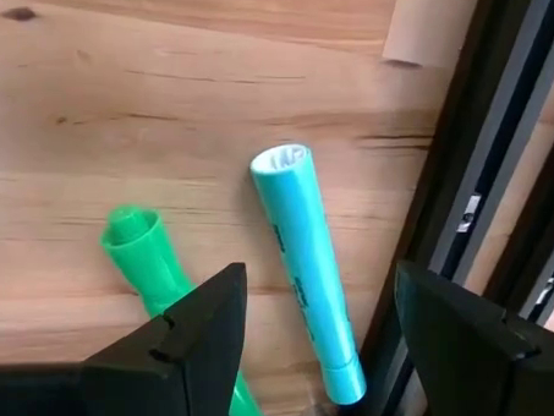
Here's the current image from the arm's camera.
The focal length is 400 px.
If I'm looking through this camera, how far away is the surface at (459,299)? ~8 centimetres
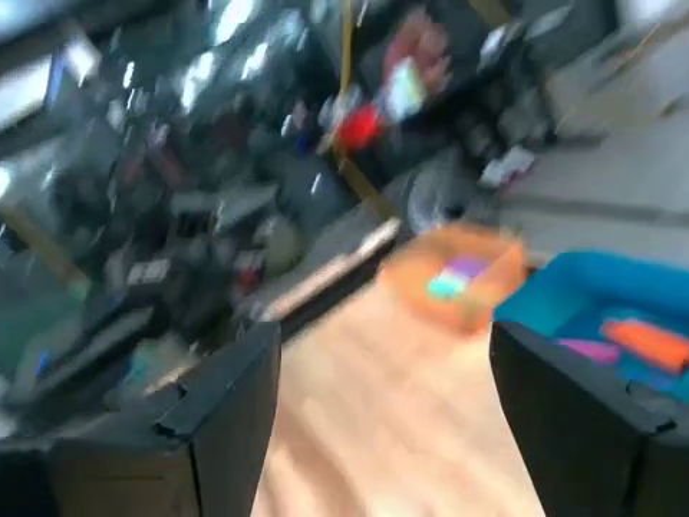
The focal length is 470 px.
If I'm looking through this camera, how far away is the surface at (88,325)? ~115 centimetres
